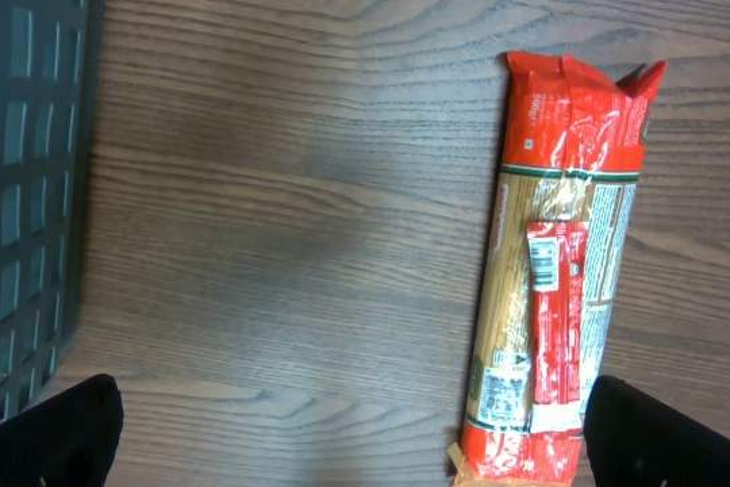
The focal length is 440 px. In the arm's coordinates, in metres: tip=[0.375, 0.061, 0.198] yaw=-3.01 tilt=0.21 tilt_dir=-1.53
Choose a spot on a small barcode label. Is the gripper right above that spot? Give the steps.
Small barcode label: pixel (544, 245)
Going straight down, the gripper lands at: (340, 220)
Gap right in the picture ~ 0.119 m
Gap up in the picture ~ -0.005 m
Picture right, in the arm's axes = (cos(yaw), sin(yaw)) = (cos(-3.01), sin(-3.01)) = (-0.991, -0.131)
Picture up, in the arm's axes = (-sin(yaw), cos(yaw)) = (0.131, -0.991)
Move = gap right * picture right + gap up * picture up = 0.119 * (-0.991, -0.131) + (-0.005) * (0.131, -0.991) = (-0.119, -0.011) m
Goal = tip + move = (0.375, 0.061) + (-0.119, -0.011) = (0.256, 0.050) m
Length of the move = sqrt((-0.119)**2 + (-0.011)**2) = 0.120 m
Lined up (within 0.02 m)? 0.120 >= 0.02, so no
